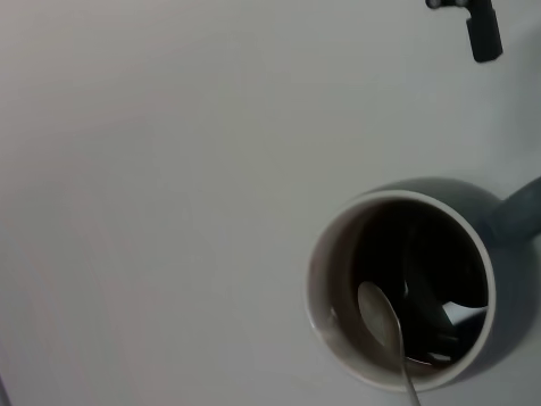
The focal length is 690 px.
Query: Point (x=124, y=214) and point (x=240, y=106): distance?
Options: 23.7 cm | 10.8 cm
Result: 10.8 cm
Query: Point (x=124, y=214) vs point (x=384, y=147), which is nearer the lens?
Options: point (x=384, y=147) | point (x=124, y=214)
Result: point (x=384, y=147)
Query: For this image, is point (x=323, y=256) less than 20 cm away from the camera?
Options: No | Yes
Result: No
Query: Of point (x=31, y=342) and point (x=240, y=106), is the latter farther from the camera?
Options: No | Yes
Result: No
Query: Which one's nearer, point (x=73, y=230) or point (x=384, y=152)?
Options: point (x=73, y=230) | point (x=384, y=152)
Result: point (x=384, y=152)
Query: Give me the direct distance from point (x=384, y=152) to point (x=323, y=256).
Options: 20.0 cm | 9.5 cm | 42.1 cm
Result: 9.5 cm
